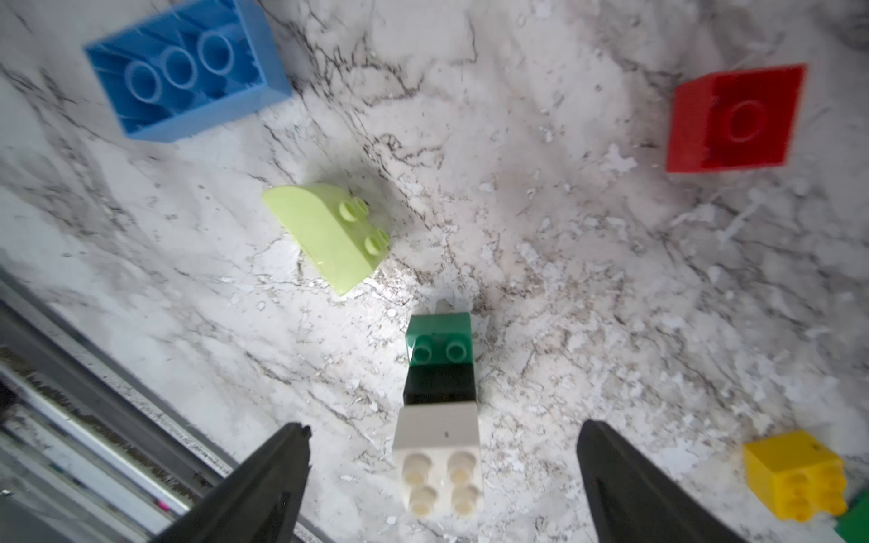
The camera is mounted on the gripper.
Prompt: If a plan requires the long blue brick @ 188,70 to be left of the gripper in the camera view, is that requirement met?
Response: yes

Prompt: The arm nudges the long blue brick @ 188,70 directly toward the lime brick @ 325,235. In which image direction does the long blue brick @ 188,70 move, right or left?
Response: right

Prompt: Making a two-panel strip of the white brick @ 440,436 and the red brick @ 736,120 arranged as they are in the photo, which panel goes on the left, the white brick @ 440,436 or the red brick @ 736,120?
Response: the white brick

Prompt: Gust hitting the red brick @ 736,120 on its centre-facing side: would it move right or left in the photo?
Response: right

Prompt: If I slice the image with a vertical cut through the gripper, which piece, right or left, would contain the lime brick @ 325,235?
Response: left

